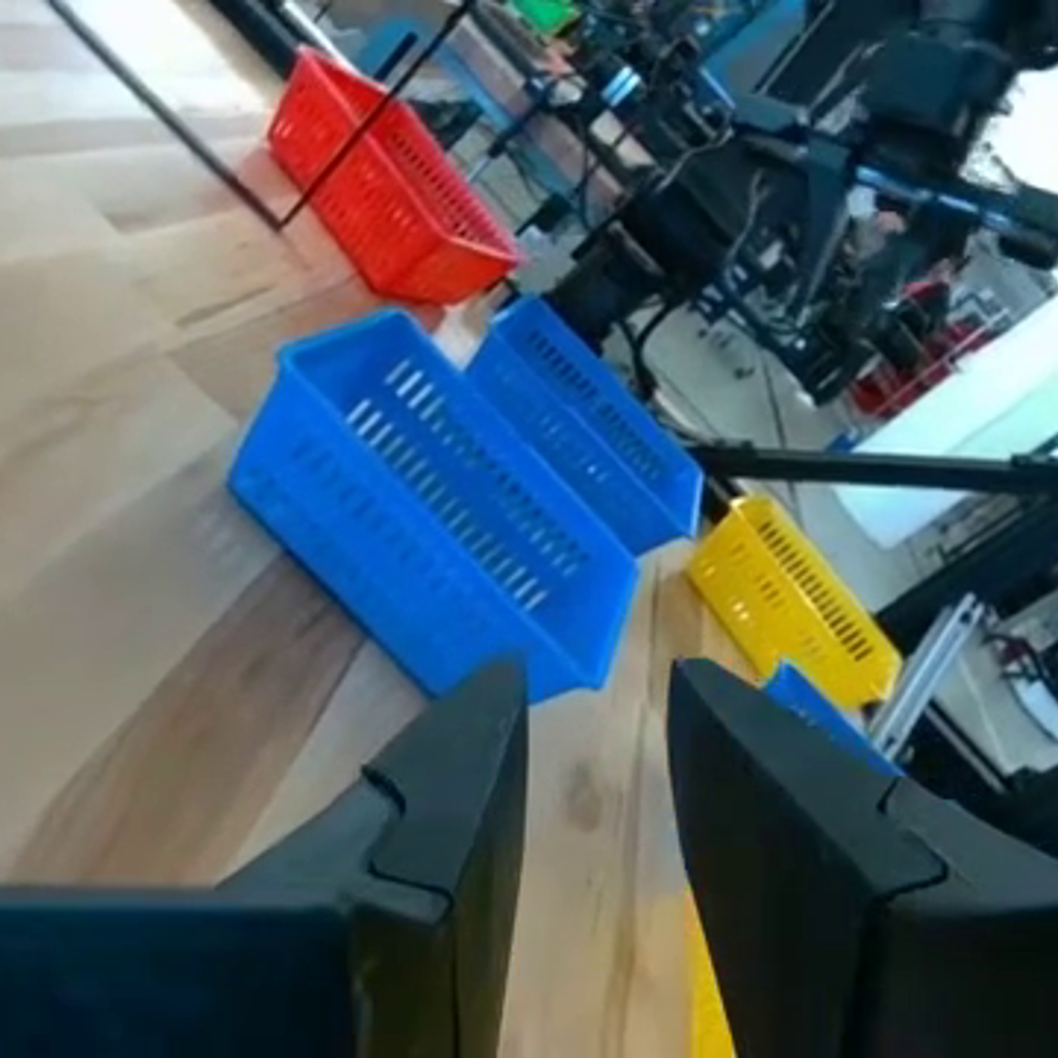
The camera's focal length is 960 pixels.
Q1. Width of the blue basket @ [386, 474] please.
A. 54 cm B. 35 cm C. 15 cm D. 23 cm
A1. C.

